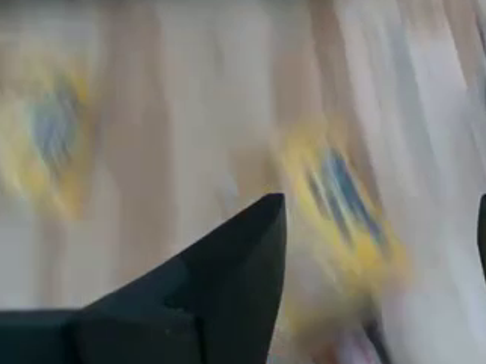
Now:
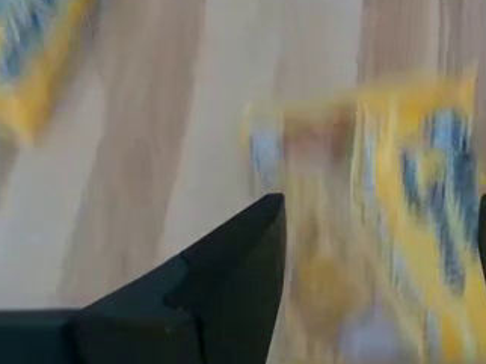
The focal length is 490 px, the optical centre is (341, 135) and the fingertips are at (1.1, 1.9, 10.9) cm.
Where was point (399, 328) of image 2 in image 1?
[322, 273]
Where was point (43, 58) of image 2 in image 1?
[72, 164]
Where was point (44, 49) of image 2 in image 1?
[71, 158]
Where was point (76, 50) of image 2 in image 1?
[89, 154]
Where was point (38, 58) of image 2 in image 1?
[69, 164]
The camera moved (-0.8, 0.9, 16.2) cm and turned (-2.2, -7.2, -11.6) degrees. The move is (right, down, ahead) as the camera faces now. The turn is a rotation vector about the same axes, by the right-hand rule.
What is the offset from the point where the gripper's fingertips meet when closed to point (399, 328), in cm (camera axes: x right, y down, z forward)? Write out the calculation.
Same point in image 1: (322, 273)
Lens distortion: small
Without the rotation = (322, 273) rotated by (2.2, 7.2, 11.6) degrees = (358, 253)
Disparity in y = 253 - 328 = -75 px
Pixels from centre = 253 - 135 = 118 px
Depth = (focal length * move down - pixels from centre * move ahead) / disparity = (490 * 0.9 - 118 * 16.2) / (-75) = (441 - 1911.6) / (-75) = -1470.6 / (-75) = 19.6 cm
Right of the camera = (x - centre x) * depth / focal length = (399 - 341) * 19.6 / 490 = 2.3 cm
Down from the camera = (y - centre y) * depth / focal length = (328 - 135) * 19.6 / 490 = 7.7 cm
Offset = (right, down, depth) - fingertips = (2.3, 7.7, 19.6) - (1.1, 1.9, 10.9) = (1.2, 5.8, 8.7) cm
Between the fingers? no
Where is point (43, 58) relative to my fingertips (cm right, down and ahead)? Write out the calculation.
Same point in image 1: (72, 164)
Lens distortion: small
Without the rotation = (72, 164) rotated by (2.2, 7.2, 11.6) degrees = (148, 99)
Disparity in x = 148 - 43 = 105 px
Pixels from centre = 148 - 341 = -193 px
Depth = (focal length * move right - pixels from centre * move ahead) / disparity = (490 * (-0.8) - (-193) * 16.2) / 105 = (-392 - (-3126.6)) / 105 = 2734.6 / 105 = 26.0 cm
Right of the camera ~ -16.0 cm
Down from the camera ~ -4.2 cm
Offset = (right, down, depth) - fingertips = (-16.0, -4.2, 26.0) - (1.1, 1.9, 10.9) = (-17.1, -6.1, 15.1) cm
Between the fingers? no
